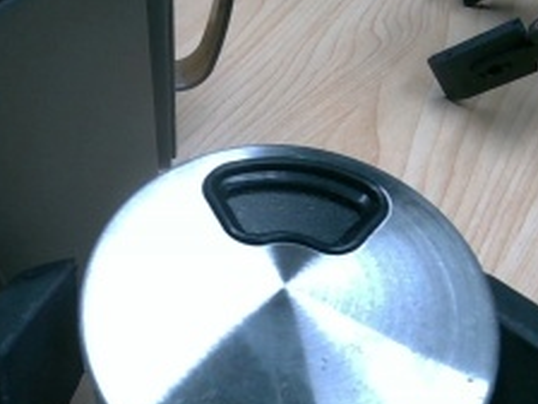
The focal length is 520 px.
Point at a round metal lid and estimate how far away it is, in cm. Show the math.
Pixel: (291, 354)
Edge pixels: (82, 328), (495, 328)
Apparent size = 495 − 82 = 413 px
Real size ≈ 5.9 cm
Depth = focal length × real size ÷ apparent size = 520 × 5.9 ÷ 413 = 7.4 cm
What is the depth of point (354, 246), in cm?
8.1
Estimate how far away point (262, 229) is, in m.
0.085
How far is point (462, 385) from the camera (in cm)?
6.9
